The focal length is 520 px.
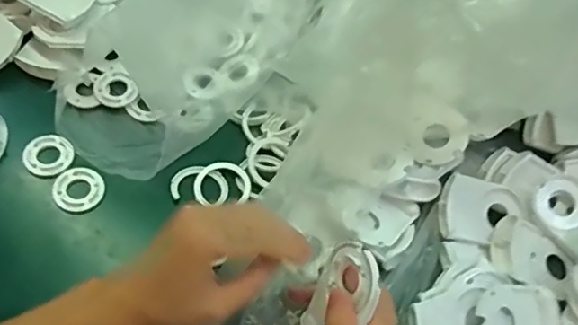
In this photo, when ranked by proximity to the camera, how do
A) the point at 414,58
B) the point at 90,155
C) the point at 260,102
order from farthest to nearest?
the point at 260,102 → the point at 90,155 → the point at 414,58

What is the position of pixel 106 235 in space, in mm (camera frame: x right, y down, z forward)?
(-156, 63, 430)

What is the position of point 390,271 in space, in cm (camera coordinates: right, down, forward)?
(8.4, 9.2, 45.2)

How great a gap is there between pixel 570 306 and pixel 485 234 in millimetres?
87

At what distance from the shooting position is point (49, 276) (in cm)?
40.4

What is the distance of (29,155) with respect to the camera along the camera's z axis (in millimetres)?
455

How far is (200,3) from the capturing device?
548 mm

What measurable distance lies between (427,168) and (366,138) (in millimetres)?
81

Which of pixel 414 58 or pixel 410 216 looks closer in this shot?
pixel 414 58

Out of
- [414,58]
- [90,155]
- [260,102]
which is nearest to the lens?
[414,58]

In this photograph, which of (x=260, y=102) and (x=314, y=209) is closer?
(x=314, y=209)

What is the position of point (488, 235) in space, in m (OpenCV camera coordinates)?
(0.176, 0.066, 0.491)

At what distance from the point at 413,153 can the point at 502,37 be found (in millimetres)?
123

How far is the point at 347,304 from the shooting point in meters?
0.357

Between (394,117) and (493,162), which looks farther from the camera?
(493,162)

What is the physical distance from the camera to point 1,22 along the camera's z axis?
1.625 ft

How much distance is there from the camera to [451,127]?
501 millimetres

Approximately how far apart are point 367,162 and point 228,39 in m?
0.204

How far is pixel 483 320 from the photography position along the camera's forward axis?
1.367ft

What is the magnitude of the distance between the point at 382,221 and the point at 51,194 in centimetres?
29.2

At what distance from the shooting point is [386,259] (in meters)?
0.446

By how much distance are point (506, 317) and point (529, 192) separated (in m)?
0.130

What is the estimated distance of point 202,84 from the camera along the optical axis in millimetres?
528
